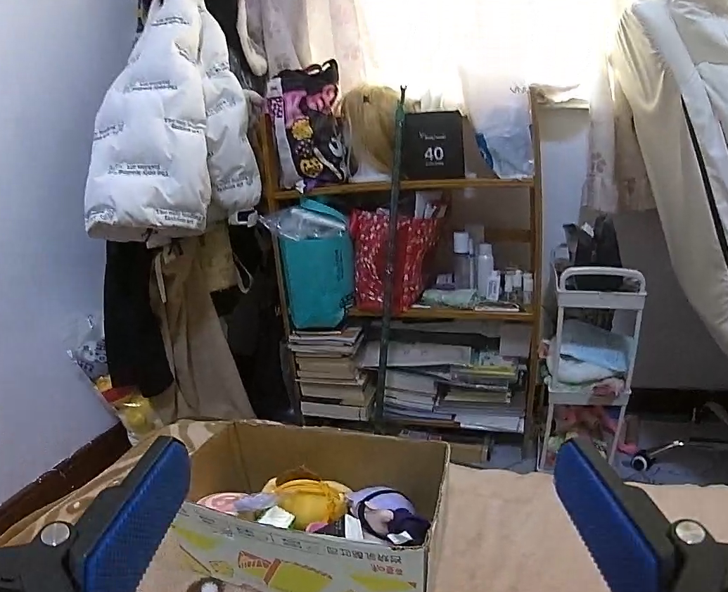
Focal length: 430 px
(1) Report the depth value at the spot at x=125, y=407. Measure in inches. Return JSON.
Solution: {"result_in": 44.6}
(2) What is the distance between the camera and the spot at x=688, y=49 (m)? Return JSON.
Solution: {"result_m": 0.462}
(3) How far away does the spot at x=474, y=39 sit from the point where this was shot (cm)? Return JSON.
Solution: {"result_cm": 93.4}
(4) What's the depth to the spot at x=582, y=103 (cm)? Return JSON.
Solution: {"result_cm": 98.8}
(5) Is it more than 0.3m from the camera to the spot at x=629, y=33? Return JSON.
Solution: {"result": true}
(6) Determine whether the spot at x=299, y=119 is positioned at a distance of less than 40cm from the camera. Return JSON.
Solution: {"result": false}
